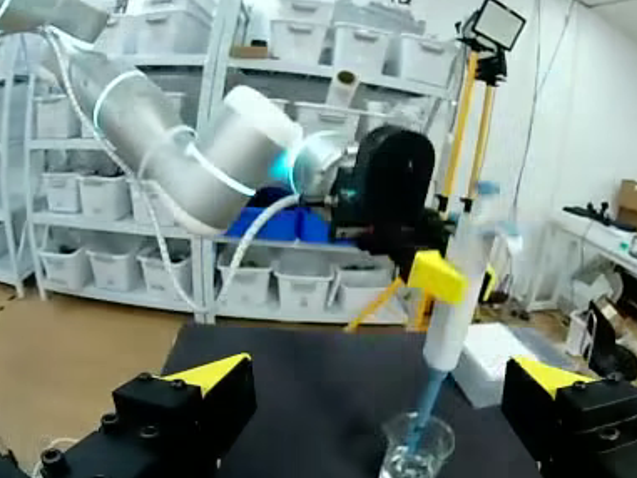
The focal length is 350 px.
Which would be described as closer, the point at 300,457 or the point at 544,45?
the point at 300,457

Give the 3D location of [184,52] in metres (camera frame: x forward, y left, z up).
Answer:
(1.534, 0.721, 0.928)

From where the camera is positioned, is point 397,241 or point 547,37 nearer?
point 397,241

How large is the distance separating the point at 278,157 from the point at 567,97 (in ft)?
9.05

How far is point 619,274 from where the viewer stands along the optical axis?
2237 millimetres

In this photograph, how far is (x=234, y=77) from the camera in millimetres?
1782

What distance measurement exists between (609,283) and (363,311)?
2.18 meters

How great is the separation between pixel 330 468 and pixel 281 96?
1.90 m

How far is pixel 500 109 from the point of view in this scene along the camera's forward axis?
2081 mm

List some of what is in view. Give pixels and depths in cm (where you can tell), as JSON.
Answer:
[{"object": "pipette", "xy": [445, 311], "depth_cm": 23.4}, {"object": "beaker", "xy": [413, 458]}]

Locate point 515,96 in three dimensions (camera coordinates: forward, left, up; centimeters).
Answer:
(205.3, -134.8, 102.3)

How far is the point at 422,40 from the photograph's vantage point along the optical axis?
56.78 inches

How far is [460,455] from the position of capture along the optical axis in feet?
1.12

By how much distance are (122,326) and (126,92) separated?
1.71 m

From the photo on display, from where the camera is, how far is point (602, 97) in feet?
6.80

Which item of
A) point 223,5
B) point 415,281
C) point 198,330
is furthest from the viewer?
point 223,5

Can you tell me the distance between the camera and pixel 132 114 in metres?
0.37

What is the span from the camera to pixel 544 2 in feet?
5.96
